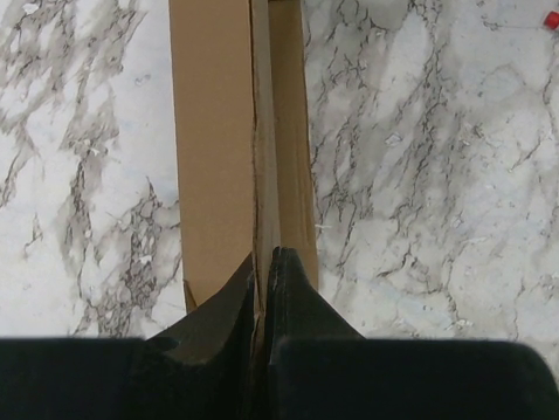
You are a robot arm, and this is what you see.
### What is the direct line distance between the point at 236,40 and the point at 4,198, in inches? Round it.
9 in

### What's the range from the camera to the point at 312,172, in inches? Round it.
12 in

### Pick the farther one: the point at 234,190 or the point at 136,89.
The point at 136,89

